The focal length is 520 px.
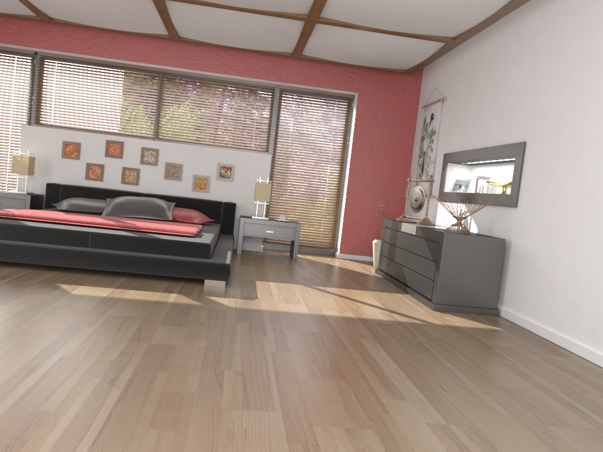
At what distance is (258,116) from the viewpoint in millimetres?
6593

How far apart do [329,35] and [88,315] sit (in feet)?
11.9

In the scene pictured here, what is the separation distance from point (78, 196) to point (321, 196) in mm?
2946

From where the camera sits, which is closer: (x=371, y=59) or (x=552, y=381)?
(x=552, y=381)

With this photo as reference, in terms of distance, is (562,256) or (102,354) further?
(562,256)

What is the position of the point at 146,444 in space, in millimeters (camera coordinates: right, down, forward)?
(-461, 650, 1550)

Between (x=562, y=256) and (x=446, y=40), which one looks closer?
(x=562, y=256)

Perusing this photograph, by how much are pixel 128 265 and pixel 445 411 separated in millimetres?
2646

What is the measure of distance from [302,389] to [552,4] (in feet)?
11.3

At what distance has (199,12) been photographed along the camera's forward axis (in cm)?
491

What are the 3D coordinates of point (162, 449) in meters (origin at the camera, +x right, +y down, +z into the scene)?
(-0.41, 0.66, 1.53)

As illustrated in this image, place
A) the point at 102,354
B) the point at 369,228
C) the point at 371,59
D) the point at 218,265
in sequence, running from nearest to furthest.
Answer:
the point at 102,354, the point at 218,265, the point at 371,59, the point at 369,228

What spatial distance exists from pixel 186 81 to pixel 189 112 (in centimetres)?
37

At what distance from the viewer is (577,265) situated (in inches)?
129

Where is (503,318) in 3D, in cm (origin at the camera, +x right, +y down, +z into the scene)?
(155, 71, 402)

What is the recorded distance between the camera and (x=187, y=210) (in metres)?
5.73

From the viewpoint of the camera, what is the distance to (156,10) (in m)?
5.03

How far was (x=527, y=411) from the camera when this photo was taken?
2157 mm

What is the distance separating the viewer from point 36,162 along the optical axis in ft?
19.9

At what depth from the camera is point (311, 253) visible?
685cm

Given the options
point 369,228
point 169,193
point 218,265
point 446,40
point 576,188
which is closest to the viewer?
point 576,188

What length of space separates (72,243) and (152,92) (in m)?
3.04

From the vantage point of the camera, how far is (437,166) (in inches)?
229
